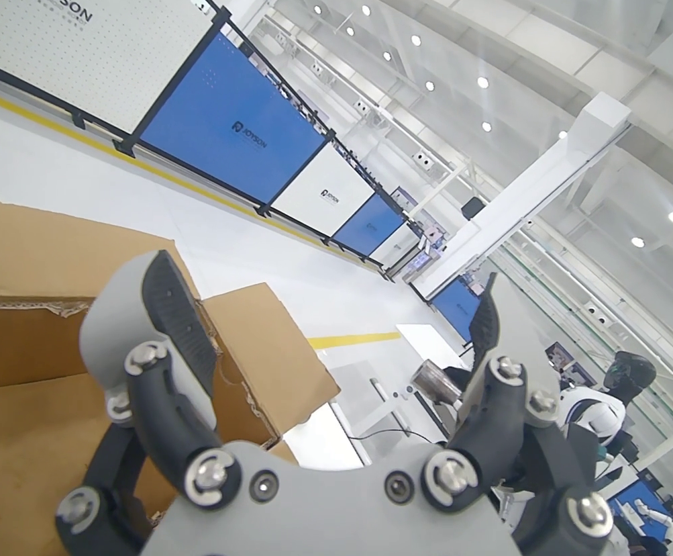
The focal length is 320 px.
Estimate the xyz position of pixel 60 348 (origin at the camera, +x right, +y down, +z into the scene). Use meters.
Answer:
(-0.328, 0.085, 0.366)

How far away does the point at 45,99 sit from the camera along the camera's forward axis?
67.31 inches

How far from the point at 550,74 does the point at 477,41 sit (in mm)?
1841

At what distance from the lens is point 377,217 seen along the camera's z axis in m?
5.06

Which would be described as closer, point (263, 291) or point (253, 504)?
point (253, 504)

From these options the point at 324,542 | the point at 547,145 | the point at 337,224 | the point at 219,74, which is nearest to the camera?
the point at 324,542

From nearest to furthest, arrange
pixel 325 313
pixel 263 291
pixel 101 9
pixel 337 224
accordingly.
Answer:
pixel 263 291 < pixel 101 9 < pixel 325 313 < pixel 337 224

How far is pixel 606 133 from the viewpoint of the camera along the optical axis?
18.730 ft

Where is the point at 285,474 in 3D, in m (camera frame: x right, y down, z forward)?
(-0.013, 0.050, 0.082)

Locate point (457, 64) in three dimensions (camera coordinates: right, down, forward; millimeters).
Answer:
(3014, -5308, 7566)

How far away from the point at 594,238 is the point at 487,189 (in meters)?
3.15

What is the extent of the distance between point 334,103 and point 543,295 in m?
7.72

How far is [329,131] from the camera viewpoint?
3.14 metres

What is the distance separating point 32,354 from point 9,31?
216.9 cm

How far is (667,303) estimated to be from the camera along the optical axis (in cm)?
747.6

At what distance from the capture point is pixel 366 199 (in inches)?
175.02

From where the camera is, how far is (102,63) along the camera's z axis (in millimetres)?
1738

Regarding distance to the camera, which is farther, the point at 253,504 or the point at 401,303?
the point at 401,303

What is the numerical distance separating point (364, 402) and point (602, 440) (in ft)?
4.63

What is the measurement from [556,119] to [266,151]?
24.726ft

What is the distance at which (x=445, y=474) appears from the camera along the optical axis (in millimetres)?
78

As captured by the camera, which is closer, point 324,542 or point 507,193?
point 324,542

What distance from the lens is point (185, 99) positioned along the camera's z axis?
2.16 m
